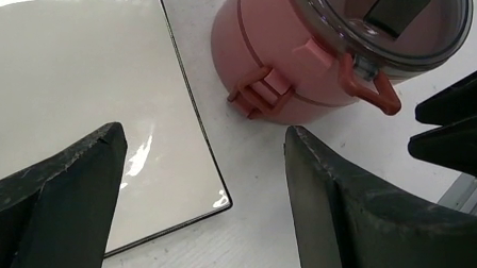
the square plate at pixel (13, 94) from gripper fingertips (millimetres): 218
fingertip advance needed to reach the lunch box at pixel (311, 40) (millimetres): 102
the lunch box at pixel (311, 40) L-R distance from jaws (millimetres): right 62
